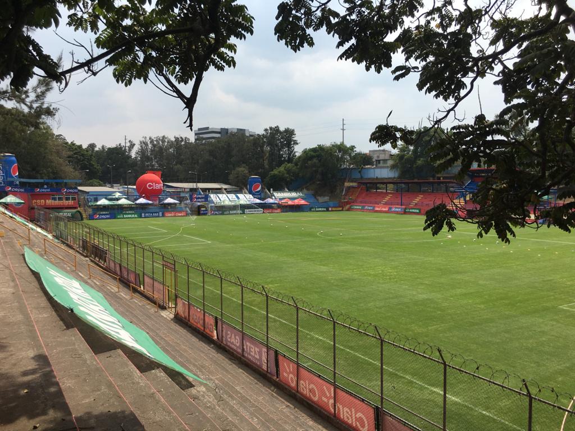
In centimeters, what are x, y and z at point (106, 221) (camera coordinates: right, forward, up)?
(-2404, 6066, -79)

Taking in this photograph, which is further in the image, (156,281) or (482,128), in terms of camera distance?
(156,281)

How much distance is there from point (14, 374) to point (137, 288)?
14072 mm

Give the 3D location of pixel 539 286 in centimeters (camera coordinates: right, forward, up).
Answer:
(1185, 2144, -334)

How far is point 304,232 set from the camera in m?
46.4

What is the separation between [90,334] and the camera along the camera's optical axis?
10695 mm

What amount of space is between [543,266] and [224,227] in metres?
33.4

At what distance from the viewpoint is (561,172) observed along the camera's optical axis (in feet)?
20.0

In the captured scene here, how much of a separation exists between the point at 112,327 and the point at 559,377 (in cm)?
1096

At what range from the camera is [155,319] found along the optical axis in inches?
666

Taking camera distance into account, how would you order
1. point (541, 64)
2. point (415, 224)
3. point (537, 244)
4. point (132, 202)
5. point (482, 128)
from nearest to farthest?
point (541, 64) → point (482, 128) → point (537, 244) → point (415, 224) → point (132, 202)

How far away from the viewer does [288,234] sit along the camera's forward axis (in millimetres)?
44250

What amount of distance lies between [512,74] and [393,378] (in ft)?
26.8

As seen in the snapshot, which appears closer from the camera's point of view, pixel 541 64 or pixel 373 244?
pixel 541 64

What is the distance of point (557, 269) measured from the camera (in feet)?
82.9

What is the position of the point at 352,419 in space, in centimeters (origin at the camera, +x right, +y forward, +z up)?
(132, 916, -411)

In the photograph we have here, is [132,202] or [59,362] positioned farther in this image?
[132,202]

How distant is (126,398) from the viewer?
25.2ft

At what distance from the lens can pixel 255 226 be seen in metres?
52.7

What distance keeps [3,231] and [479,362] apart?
99.4 feet

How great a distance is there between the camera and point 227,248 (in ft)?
114

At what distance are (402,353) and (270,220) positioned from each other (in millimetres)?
47982

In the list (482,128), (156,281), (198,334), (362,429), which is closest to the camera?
(482,128)
